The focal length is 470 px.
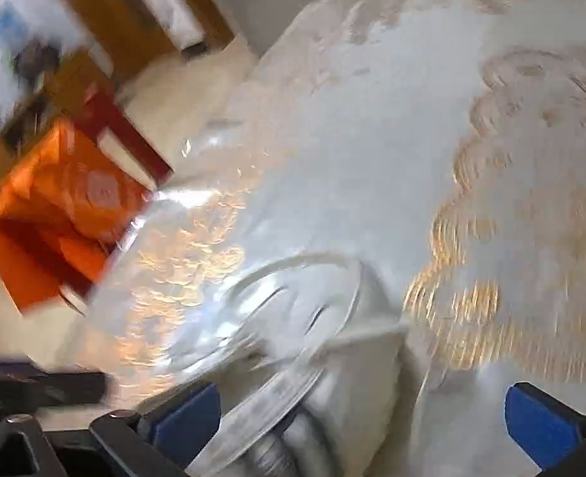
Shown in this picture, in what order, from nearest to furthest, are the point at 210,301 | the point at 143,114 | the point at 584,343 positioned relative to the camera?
the point at 584,343 → the point at 210,301 → the point at 143,114

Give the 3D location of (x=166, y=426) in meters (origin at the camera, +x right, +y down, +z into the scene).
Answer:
(-0.028, 0.039, 0.094)

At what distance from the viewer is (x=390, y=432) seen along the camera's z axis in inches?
8.21

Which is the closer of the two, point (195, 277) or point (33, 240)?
point (195, 277)

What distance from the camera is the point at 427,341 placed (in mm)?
224

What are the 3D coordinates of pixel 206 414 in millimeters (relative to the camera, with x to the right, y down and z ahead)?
(-23, 43, 112)

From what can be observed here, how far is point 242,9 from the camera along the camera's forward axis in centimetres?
217.2

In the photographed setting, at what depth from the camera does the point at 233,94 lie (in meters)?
0.484

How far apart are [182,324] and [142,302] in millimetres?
63

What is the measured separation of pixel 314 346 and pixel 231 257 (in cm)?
18.2

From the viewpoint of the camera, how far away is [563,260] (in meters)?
0.204

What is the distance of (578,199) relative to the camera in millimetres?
215

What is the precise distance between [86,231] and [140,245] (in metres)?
0.493

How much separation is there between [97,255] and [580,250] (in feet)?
2.857

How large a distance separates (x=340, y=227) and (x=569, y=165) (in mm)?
143

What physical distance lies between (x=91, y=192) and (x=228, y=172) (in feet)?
1.722

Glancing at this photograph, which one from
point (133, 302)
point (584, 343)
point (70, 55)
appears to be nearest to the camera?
point (584, 343)

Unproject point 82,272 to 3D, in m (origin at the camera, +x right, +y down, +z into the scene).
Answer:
(-0.418, 0.061, 0.873)

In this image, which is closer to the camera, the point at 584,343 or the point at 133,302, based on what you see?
the point at 584,343

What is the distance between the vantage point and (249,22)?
2.237 m

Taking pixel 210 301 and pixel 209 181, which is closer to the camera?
pixel 210 301

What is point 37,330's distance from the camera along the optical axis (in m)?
2.121

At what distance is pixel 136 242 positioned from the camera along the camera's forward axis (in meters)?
0.434
